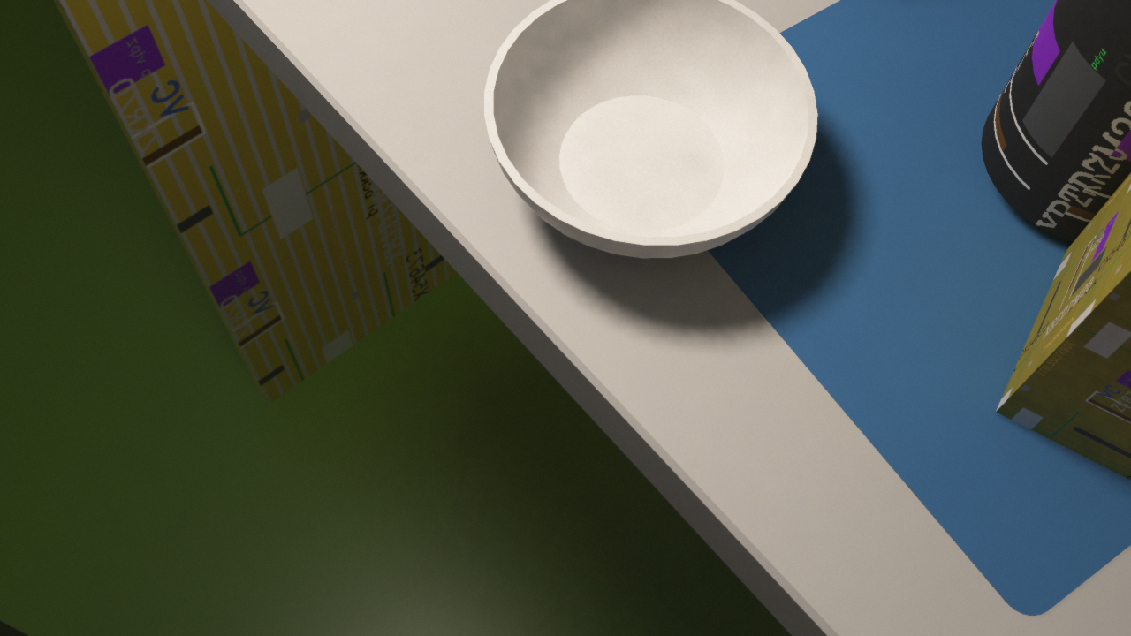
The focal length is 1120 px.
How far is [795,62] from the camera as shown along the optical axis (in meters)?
0.377

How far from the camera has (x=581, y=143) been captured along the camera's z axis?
39.9 cm

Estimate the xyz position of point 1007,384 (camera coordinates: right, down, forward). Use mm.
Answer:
(143, 22, 363)

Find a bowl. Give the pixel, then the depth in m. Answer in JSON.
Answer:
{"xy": [649, 121], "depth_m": 0.404}

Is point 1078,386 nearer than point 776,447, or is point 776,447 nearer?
point 1078,386

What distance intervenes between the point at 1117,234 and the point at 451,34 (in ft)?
0.794

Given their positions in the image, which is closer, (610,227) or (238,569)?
(610,227)

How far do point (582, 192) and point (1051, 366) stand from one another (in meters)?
0.160

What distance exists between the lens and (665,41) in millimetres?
404

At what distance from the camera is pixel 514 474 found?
1295 millimetres

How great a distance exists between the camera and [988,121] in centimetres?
39.9

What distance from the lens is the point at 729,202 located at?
38.4 centimetres

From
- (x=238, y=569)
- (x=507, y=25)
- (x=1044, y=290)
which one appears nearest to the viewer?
(x=1044, y=290)

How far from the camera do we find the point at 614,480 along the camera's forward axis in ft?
4.252

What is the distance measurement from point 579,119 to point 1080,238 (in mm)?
175

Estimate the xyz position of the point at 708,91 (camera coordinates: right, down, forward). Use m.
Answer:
(0.052, -0.082, 0.405)

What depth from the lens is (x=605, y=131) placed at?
15.81 inches

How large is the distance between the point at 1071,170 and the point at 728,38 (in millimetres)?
122
